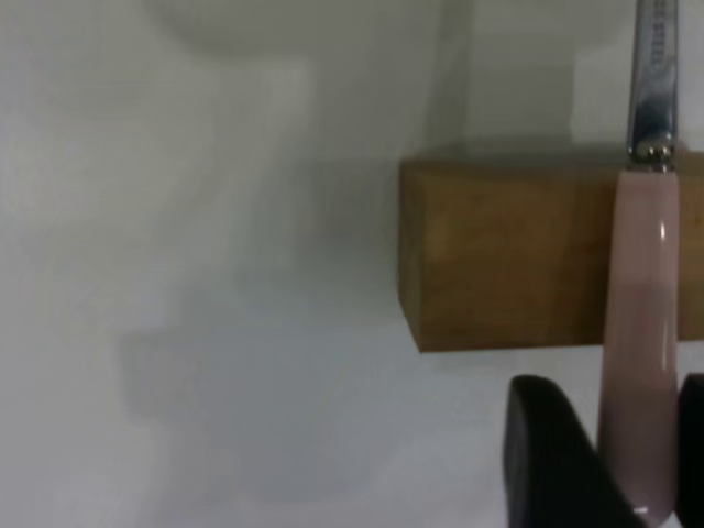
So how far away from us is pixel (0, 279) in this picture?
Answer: 15 cm.
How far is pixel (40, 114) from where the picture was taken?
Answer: 14 cm.
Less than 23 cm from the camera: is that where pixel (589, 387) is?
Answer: Yes.
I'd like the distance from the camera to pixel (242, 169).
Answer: 15 cm.
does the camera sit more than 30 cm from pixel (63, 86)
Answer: No.
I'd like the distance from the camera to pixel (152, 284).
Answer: 15 cm.
